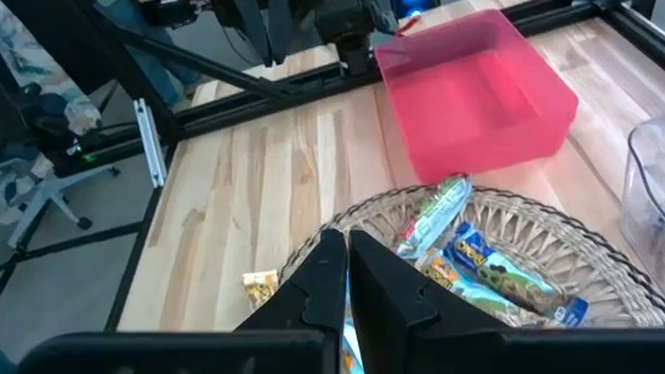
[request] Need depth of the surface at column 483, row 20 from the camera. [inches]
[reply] 23.4 in.
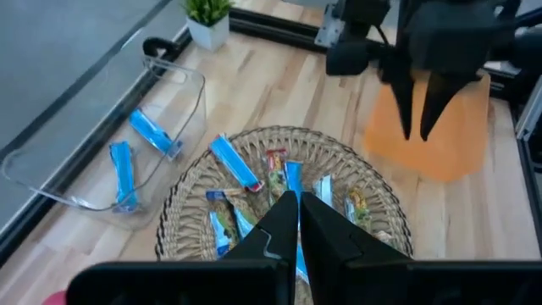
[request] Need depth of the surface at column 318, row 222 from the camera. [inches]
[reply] 3.1 in.
